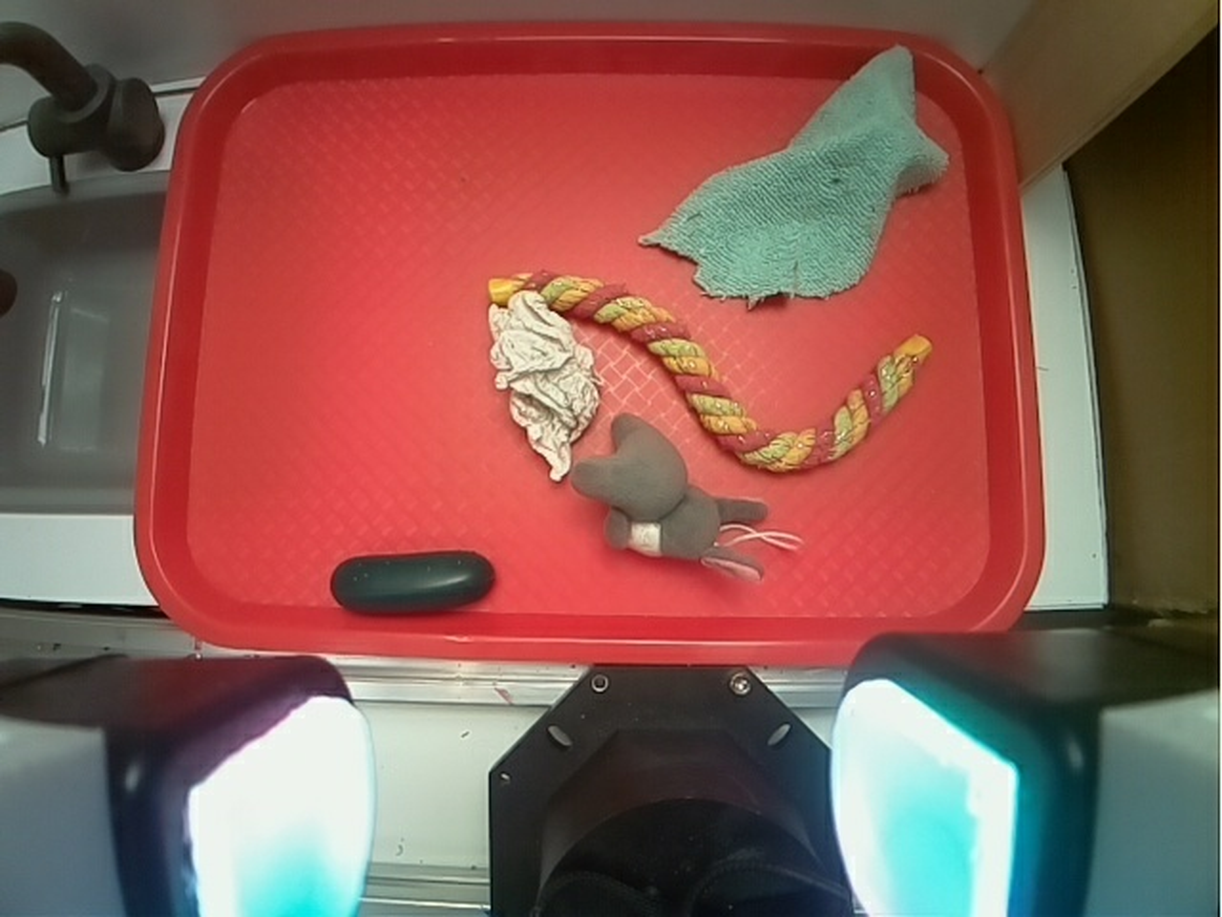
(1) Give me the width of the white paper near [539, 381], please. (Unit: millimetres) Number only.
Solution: 39
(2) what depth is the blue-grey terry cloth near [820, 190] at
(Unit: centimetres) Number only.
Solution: 27.7
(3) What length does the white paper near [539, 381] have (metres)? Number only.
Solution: 0.063
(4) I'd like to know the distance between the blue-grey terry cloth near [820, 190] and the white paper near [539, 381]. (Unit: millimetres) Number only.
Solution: 155
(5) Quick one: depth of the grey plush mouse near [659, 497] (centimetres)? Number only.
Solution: 24.4
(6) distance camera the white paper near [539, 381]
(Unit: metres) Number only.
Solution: 0.257
